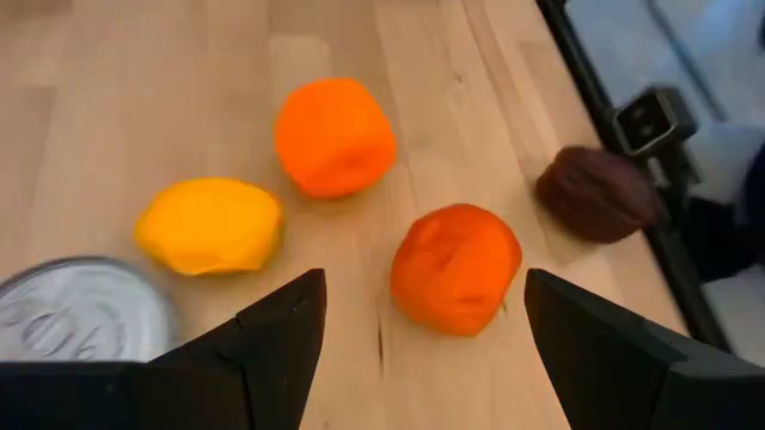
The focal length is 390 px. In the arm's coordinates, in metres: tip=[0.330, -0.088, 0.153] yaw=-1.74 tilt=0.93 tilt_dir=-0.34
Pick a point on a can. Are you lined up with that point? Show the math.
Can: at (84, 308)
Going straight down, the gripper lands at: (350, 377)
Gap right in the picture ≈ -0.133 m
Gap up in the picture ≈ 0.018 m
Picture right, in the arm's axes = (cos(yaw), sin(yaw)) = (cos(-1.74), sin(-1.74)) = (-0.168, -0.986)
Picture up, in the arm's axes = (-sin(yaw), cos(yaw)) = (0.986, -0.168)
Move = gap right × picture right + gap up × picture up = -0.133 × (-0.168, -0.986) + 0.018 × (0.986, -0.168) = (0.040, 0.128) m
New position = tip + move = (0.330, -0.088) + (0.040, 0.128) = (0.370, 0.040) m
Distance to move = √(0.040² + 0.128²) = 0.134 m
Lined up (within 0.02 m)? 0.134 ≥ 0.02, so no
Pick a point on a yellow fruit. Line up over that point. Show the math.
Yellow fruit: at (208, 222)
Going straight down, the gripper lands at: (350, 377)
Gap right in the picture ≈ -0.086 m
Gap up in the picture ≈ 0.063 m
Picture right, in the arm's axes = (cos(yaw), sin(yaw)) = (cos(-1.74), sin(-1.74)) = (-0.168, -0.986)
Picture up, in the arm's axes = (-sin(yaw), cos(yaw)) = (0.986, -0.168)
Move = gap right × picture right + gap up × picture up = -0.086 × (-0.168, -0.986) + 0.063 × (0.986, -0.168) = (0.077, 0.074) m
New position = tip + move = (0.330, -0.088) + (0.077, 0.074) = (0.407, -0.014) m
Distance to move = √(0.077² + 0.074²) = 0.107 m
Lined up before the move (within 0.02 m)? 0.107 ≥ 0.02, so no
